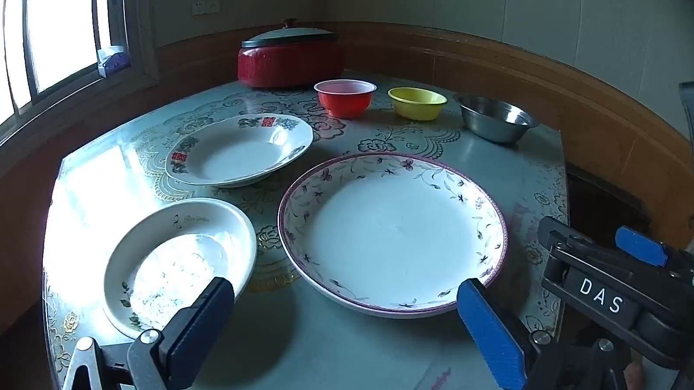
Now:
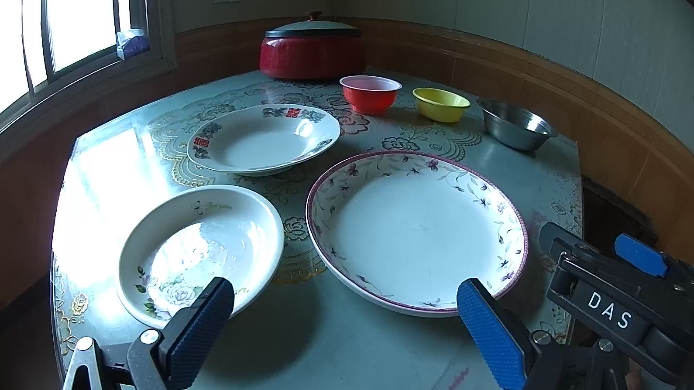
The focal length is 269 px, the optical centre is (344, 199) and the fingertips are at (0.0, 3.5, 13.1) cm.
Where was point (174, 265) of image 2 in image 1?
[156, 279]
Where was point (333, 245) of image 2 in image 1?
[307, 251]
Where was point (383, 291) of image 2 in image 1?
[357, 294]
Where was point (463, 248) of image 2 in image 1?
[441, 247]
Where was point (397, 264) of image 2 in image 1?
[372, 266]
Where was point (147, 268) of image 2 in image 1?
[131, 283]
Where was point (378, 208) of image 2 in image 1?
[353, 211]
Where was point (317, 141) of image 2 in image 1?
[291, 149]
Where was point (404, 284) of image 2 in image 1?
[379, 286]
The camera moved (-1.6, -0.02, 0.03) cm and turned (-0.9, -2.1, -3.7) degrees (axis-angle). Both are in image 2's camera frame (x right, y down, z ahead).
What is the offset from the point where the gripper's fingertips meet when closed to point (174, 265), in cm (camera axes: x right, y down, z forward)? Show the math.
In image 1: (156, 279)
Lens distortion: too large to triangulate
Estimated depth ≈ 19.1 cm
Right of the camera ≈ -14.5 cm
Down from the camera ≈ 5.6 cm
Offset = (right, down, depth) - fingertips = (-14.5, 5.6, 19.1) - (0.0, 3.5, 13.1) = (-14.5, 2.1, 6.0) cm
Between the fingers? no
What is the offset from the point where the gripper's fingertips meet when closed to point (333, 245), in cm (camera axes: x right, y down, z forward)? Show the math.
In image 1: (307, 251)
Lens distortion: small
With the camera's turn undone = (307, 251) rotated by (0.9, 2.1, 3.7) degrees = (314, 244)
Shift in x = 314 - 333 = -19 px
Pixels from centre = 314 - 344 = -30 px
Depth = (focal length × move right - pixels from centre × move ahead) / shift = (269 × (-1.6) - (-30) × 0.03) / (-19) = (-430.4 - (-0.9)) / (-19) = -429.5 / (-19) = 22.6 cm
Right of the camera = (x - centre x) × depth / focal length = (333 - 344) × 22.6 / 269 = -0.9 cm
Down from the camera = (y - centre y) × depth / focal length = (245 - 199) × 22.6 / 269 = 3.9 cm
Offset = (right, down, depth) - fingertips = (-0.9, 3.9, 22.6) - (0.0, 3.5, 13.1) = (-0.9, 0.4, 9.5) cm
Between the fingers? no
